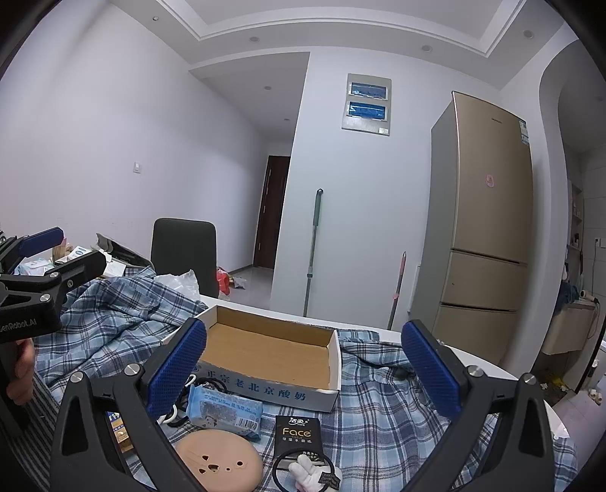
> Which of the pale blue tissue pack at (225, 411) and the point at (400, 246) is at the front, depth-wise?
It's the pale blue tissue pack at (225, 411).
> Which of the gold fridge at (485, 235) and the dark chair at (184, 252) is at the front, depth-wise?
It's the gold fridge.
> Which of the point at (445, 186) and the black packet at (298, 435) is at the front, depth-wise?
It's the black packet at (298, 435).
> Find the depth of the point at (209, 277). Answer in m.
1.213 m.
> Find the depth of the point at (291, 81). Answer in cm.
196.9 cm or so.
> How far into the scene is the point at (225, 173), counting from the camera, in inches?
Around 116.3 in.
